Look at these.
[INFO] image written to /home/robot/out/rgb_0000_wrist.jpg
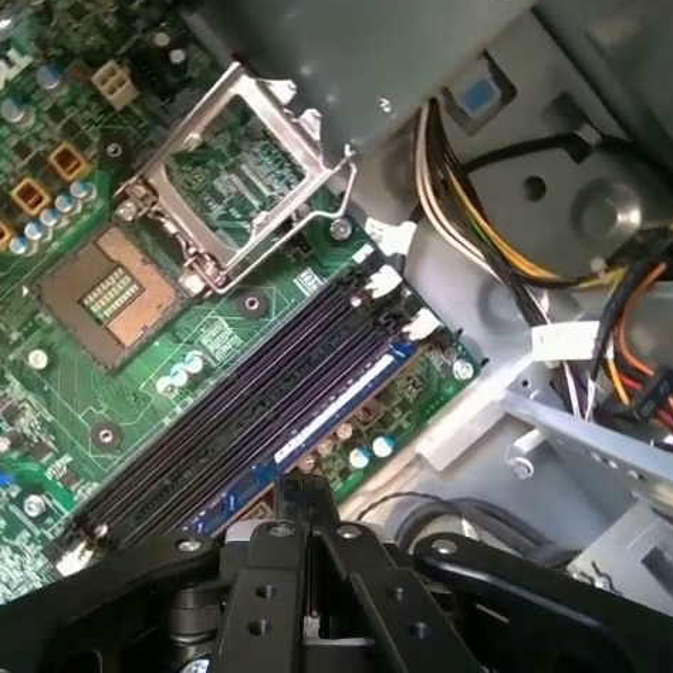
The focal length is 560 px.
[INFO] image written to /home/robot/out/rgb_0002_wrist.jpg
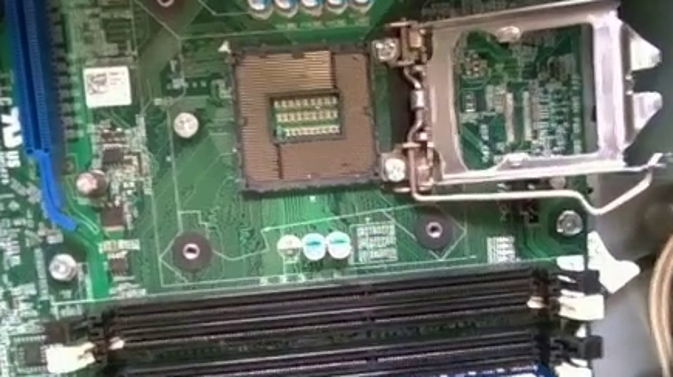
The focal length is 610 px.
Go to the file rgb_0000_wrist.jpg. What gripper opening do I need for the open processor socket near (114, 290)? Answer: about 0.039 m
